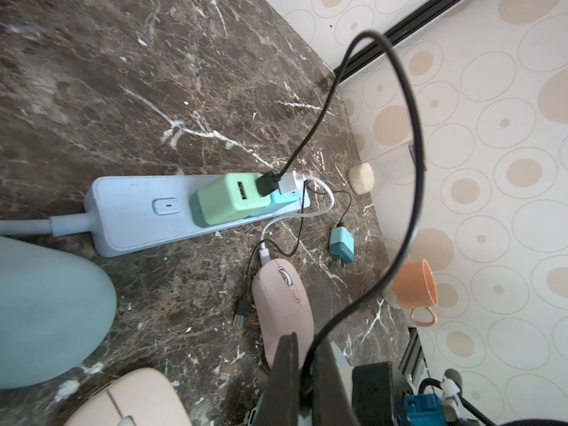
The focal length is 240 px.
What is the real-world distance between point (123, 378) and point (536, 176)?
0.731 meters

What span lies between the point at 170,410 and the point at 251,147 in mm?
248

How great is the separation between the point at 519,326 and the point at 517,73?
1.721ft

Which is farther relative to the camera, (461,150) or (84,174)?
(461,150)

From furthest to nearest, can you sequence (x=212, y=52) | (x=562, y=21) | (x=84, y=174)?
1. (x=562, y=21)
2. (x=212, y=52)
3. (x=84, y=174)

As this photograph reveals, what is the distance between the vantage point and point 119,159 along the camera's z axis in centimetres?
18.7

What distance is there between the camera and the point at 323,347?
8.2 centimetres

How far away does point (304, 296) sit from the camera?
252mm

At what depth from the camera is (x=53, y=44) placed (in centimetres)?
17.7

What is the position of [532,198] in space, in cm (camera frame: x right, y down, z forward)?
(53.9, -3.0, 47.4)

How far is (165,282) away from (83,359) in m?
0.058

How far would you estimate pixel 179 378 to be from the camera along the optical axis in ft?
0.577

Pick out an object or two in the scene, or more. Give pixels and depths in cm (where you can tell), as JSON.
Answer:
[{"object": "power strip", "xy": [129, 210], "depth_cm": 15.6}, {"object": "black cable", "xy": [417, 148]}, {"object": "green charger", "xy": [230, 198], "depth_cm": 16.1}]

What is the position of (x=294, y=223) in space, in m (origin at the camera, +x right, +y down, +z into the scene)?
(0.015, 0.013, 0.332)

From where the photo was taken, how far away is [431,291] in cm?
49.2

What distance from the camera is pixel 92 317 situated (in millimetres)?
135

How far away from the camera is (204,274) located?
8.37 inches

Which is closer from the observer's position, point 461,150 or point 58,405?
point 58,405
